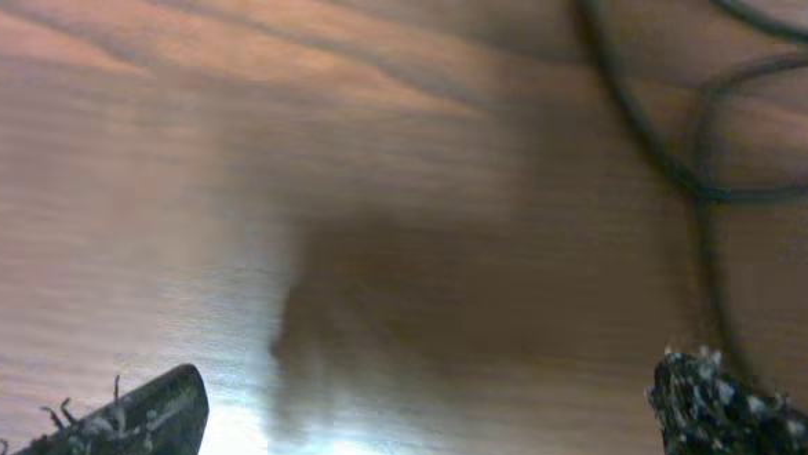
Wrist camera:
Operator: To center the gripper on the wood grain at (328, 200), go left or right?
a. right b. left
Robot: b
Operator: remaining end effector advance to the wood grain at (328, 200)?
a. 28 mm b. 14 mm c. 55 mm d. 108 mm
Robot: c
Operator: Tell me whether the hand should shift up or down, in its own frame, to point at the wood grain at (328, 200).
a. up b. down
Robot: a
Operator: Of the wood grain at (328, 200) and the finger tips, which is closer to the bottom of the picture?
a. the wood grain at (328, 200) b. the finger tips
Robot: b
